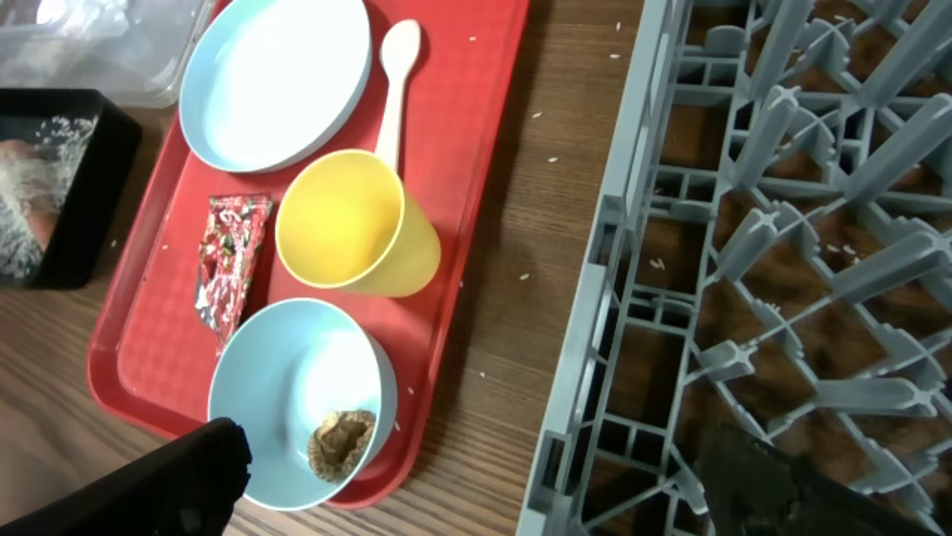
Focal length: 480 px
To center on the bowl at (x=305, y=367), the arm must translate left.
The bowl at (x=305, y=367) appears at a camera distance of 12.7 in.
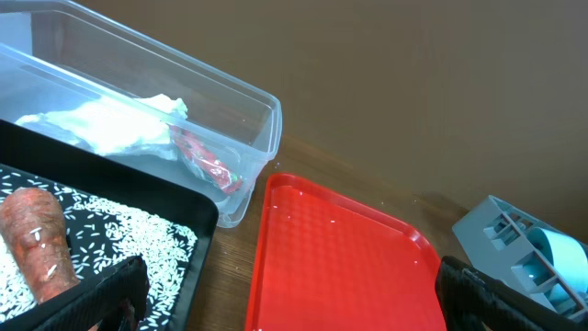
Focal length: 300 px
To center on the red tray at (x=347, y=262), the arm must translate right.
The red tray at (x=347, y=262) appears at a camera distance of 15.0 in.
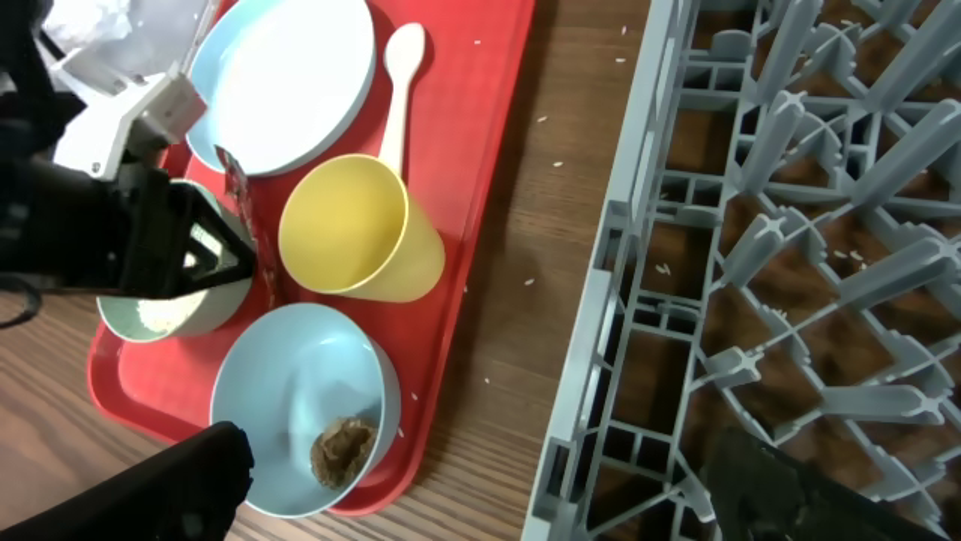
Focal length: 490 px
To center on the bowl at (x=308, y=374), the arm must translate left.
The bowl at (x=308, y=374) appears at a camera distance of 12.7 in.
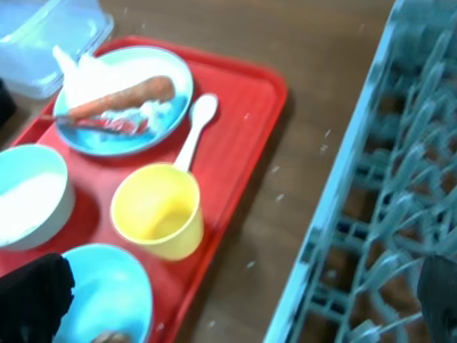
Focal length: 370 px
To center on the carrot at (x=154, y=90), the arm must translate left.
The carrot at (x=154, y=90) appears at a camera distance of 18.1 in.
